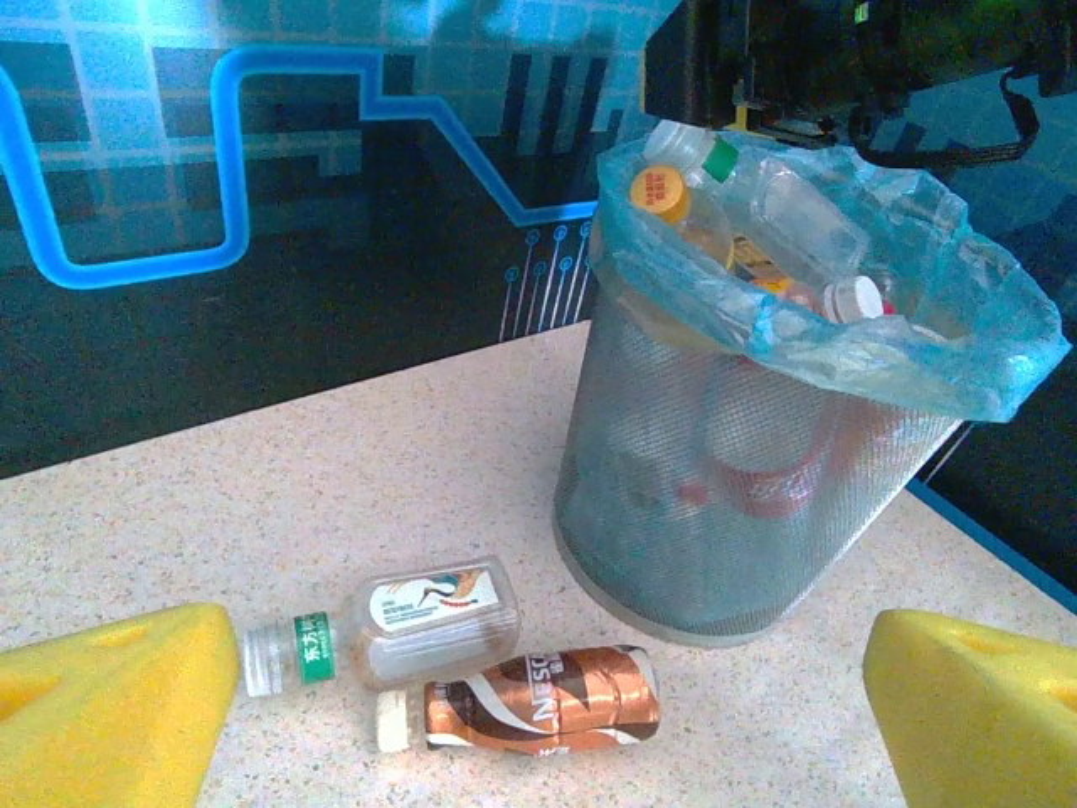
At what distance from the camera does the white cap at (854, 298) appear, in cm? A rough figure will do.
35 centimeters.
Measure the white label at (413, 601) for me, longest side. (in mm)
76 millimeters.
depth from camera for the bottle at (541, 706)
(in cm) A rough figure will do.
37 centimeters.
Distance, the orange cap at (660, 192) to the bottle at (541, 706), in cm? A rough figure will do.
29 centimeters.
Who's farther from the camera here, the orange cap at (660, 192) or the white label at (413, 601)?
The white label.
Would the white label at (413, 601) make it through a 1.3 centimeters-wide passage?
No.
